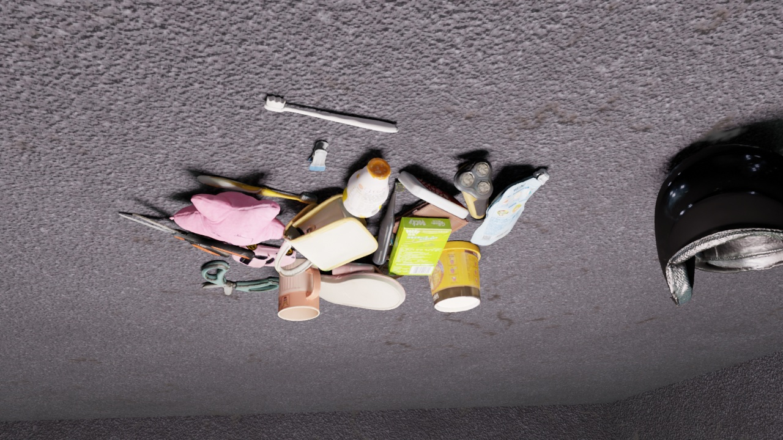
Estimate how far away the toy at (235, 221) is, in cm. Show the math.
Edge pixels: (178, 211), (282, 237)
Actual size ~ 17.1 cm
Apparent size = sqrt((282 - 178)**2 + (237 - 211)**2) = 107 px
Focal length ~ 560 px
Distance from the camera = focal length * actual size / apparent size = 560 * 17.1 / 107 = 89.5 cm
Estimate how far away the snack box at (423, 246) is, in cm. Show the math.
Edge pixels: (389, 274), (449, 220)
Actual size ~ 14.5 cm
Apparent size = sqrt((449 - 389)**2 + (274 - 220)**2) = 81 px
Distance from the camera = focal length * actual size / apparent size = 560 * 14.5 / 81 = 100.2 cm
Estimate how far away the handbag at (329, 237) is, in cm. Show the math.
Edge pixels: (282, 246), (353, 216)
Actual size ~ 13.1 cm
Apparent size = sqrt((353 - 282)**2 + (246 - 216)**2) = 77 px
Distance from the camera = focal length * actual size / apparent size = 560 * 13.1 / 77 = 95.3 cm
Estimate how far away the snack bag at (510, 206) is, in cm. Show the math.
Edge pixels: (540, 167), (482, 245)
Actual size ~ 16.4 cm
Apparent size = sqrt((540 - 482)**2 + (245 - 167)**2) = 97 px
Distance from the camera = focal length * actual size / apparent size = 560 * 16.4 / 97 = 94.7 cm
